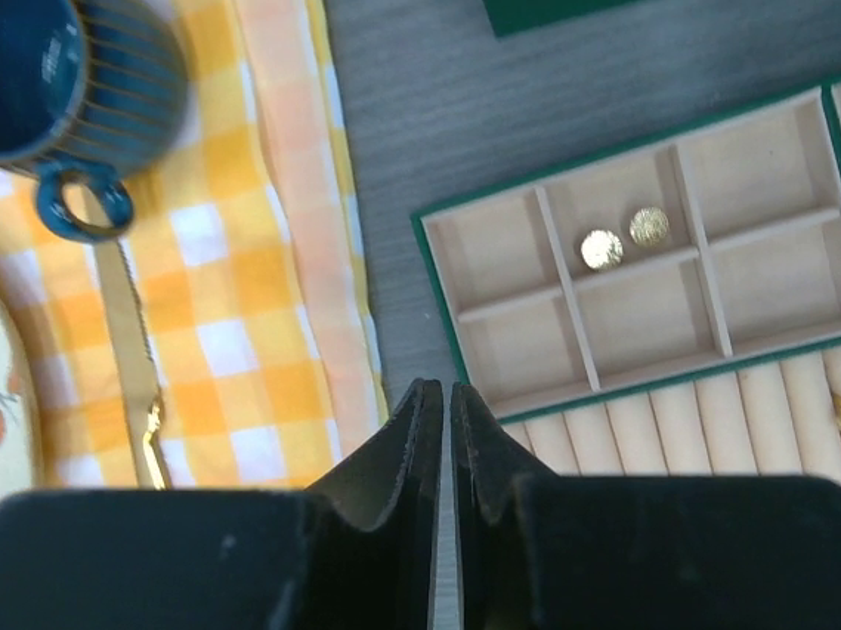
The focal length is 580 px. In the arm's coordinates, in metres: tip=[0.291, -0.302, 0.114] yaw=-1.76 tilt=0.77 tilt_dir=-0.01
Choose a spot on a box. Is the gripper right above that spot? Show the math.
Box: pixel (791, 198)
Where the gripper would land: (485, 343)
Offset right in the image ≈ 0.116 m
Offset up in the image ≈ 0.058 m
Image right, in the arm's axes = (cos(yaw), sin(yaw)) = (cos(-1.76), sin(-1.76)) = (-0.188, -0.982)
Image up, in the arm's axes = (-sin(yaw), cos(yaw)) = (0.982, -0.188)
Move = offset right · image right + offset up · image up = 0.116 · (-0.188, -0.982) + 0.058 · (0.982, -0.188) = (0.035, -0.125) m
Goal = tip + move = (0.291, -0.302) + (0.035, -0.125) = (0.326, -0.427) m
Distance to move = √(0.035² + (-0.125)²) = 0.130 m
Lined up (within 0.02 m)? 0.130 ≥ 0.02, so no
